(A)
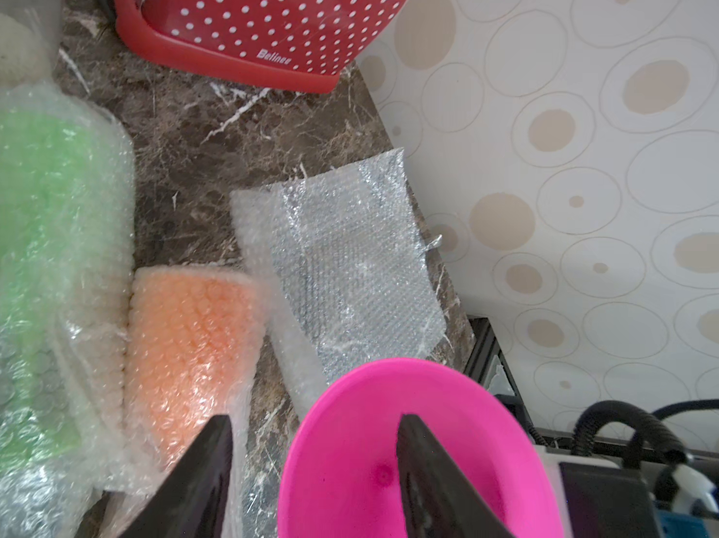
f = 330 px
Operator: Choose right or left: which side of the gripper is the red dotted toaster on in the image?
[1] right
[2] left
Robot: [2] left
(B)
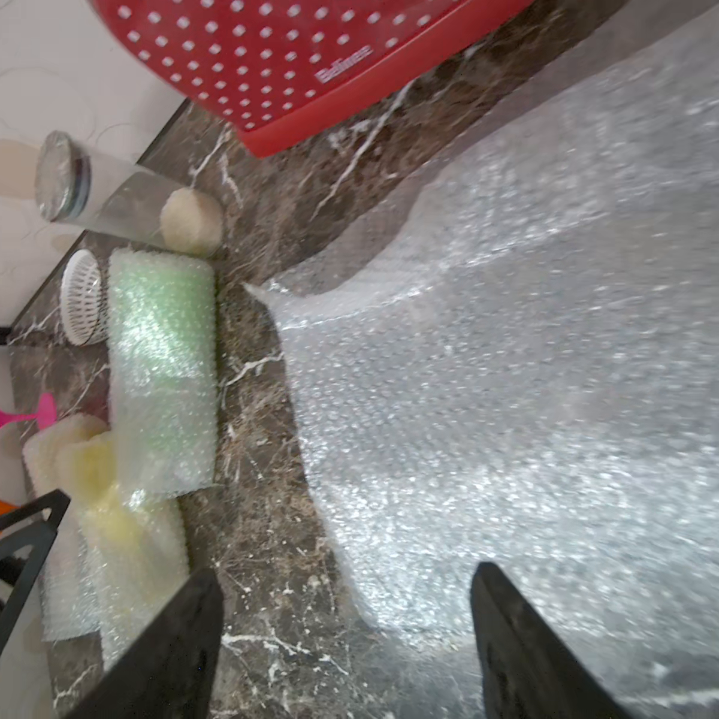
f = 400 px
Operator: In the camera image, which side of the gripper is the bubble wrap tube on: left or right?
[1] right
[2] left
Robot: [2] left
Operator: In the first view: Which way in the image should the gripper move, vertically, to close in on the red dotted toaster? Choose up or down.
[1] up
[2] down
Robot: [1] up
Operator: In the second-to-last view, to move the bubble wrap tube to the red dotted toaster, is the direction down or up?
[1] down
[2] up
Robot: [2] up
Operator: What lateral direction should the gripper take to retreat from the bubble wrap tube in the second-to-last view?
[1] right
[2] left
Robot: [1] right
